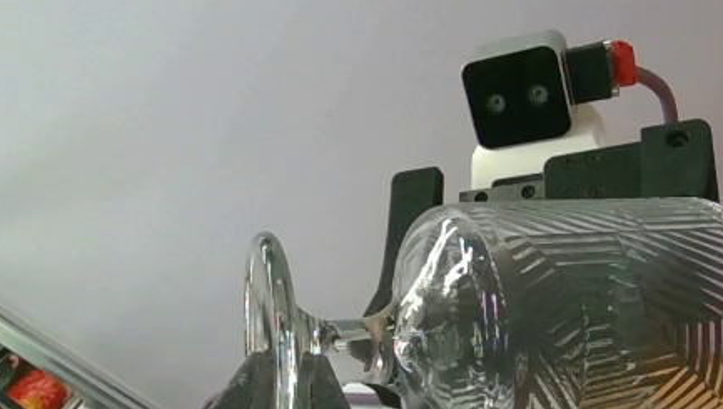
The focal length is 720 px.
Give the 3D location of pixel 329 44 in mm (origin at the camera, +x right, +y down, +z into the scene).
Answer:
(-35, -167, 775)

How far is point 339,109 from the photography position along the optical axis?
0.79 metres

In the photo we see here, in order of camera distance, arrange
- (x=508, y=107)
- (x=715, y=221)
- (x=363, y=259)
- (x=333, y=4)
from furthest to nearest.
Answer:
(x=363, y=259)
(x=333, y=4)
(x=508, y=107)
(x=715, y=221)

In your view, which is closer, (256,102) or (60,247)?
(256,102)

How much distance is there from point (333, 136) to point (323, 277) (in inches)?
6.79

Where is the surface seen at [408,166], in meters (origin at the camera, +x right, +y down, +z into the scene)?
(0.050, -0.041, 0.803)

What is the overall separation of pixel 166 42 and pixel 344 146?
0.23 m

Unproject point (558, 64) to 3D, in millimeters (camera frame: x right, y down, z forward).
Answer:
(80, -56, 304)

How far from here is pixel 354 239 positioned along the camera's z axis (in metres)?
0.84

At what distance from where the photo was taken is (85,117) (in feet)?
2.73

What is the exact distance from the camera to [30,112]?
84.0 centimetres

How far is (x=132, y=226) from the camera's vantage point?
869 millimetres

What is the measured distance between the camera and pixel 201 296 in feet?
2.91

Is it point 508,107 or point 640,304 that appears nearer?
point 640,304

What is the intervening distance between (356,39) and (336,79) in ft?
0.15

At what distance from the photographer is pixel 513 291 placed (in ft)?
0.47

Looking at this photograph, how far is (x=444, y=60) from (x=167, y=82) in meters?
0.31

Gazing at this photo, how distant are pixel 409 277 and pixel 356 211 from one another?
26.13 inches

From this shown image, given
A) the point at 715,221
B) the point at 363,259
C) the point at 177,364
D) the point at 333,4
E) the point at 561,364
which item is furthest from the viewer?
the point at 177,364

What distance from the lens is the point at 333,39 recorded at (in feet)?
2.54

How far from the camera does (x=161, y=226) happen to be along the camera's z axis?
86.4 centimetres

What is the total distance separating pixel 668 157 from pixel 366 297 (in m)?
0.62

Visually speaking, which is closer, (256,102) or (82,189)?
(256,102)
